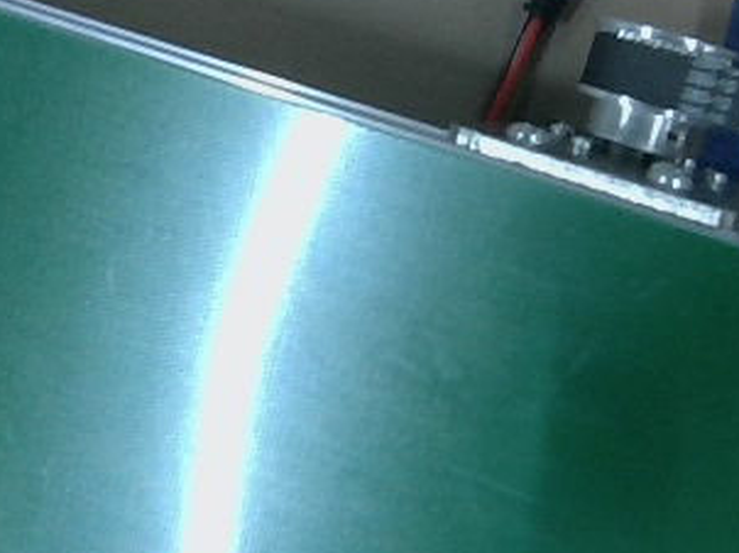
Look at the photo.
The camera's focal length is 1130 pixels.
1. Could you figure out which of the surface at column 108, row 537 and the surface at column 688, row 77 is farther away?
The surface at column 108, row 537
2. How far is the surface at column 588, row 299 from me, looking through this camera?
18.2 centimeters
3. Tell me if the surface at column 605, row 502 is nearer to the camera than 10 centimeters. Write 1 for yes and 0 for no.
0
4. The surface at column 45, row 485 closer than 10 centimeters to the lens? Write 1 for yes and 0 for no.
0
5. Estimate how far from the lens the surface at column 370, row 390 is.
19.9 centimeters
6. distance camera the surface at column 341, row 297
19.9 centimeters
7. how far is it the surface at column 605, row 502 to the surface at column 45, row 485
11.1 centimeters
